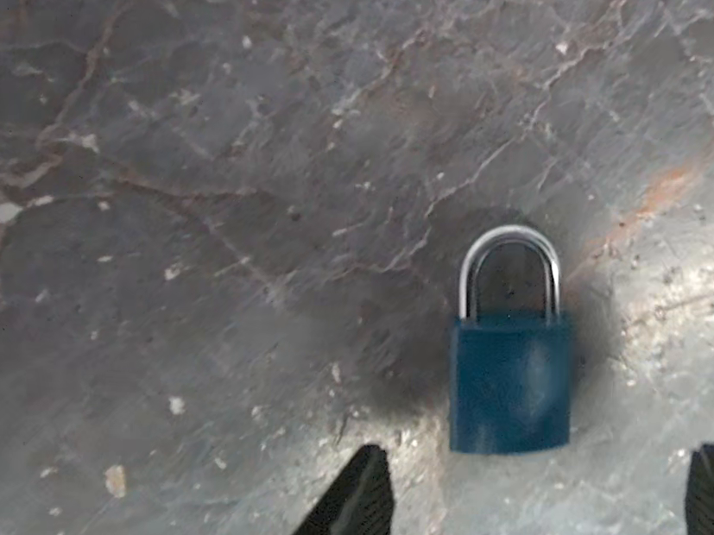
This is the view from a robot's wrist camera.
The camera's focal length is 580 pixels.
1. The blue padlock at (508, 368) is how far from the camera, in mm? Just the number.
114
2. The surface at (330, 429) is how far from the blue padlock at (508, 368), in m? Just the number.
0.042
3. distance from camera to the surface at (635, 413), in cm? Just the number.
12.3
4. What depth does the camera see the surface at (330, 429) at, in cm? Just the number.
13.6
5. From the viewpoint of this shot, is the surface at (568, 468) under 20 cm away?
yes
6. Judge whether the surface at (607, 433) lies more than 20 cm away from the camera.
no
